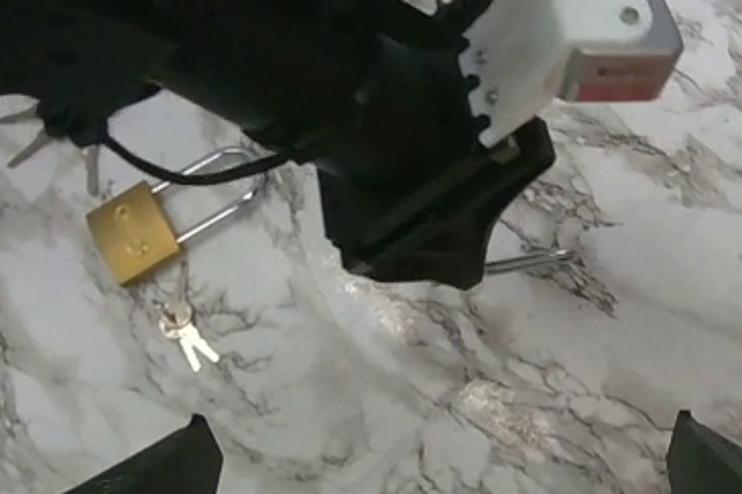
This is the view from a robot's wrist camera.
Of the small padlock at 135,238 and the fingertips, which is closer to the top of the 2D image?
The small padlock at 135,238.
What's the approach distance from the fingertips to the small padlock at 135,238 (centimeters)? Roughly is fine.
About 29 cm.
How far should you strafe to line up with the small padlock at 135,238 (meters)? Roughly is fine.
Left: 0.20 m.
